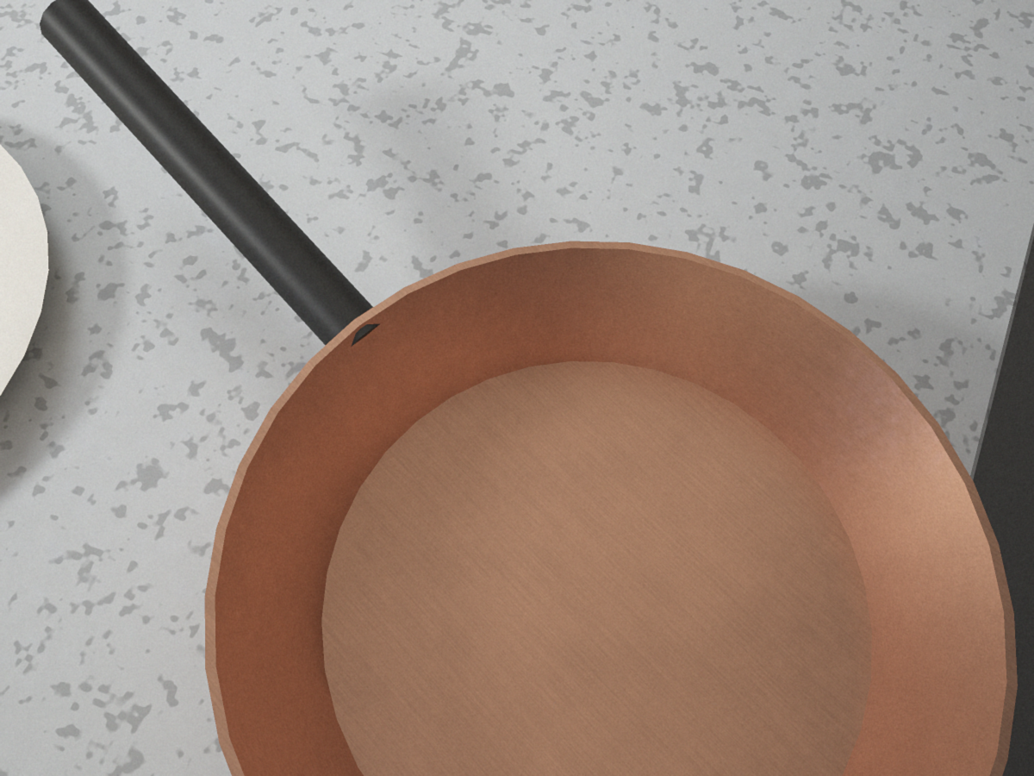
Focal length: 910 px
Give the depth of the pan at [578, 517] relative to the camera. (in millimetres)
325 millimeters
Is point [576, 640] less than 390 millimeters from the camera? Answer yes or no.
yes
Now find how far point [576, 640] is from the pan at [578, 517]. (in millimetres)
43 millimeters
